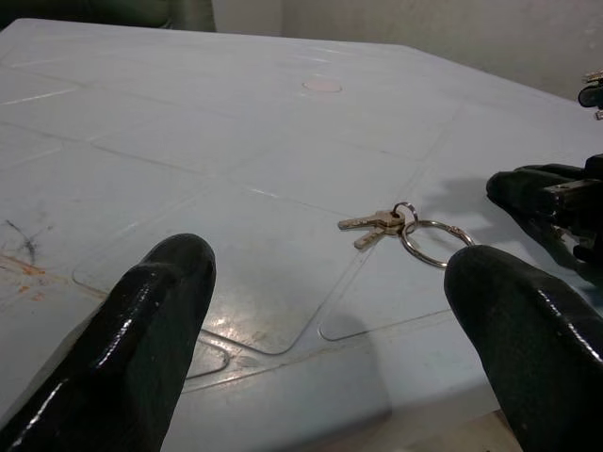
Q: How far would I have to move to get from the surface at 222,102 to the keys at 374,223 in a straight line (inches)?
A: 9.6 inches
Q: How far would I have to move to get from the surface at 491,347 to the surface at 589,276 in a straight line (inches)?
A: 6.7 inches
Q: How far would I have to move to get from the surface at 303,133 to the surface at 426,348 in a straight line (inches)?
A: 9.3 inches
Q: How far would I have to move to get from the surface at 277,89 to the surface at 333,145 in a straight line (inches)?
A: 6.7 inches
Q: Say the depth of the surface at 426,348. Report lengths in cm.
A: 15.8 centimeters
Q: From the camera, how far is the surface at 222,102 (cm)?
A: 39.4 centimeters
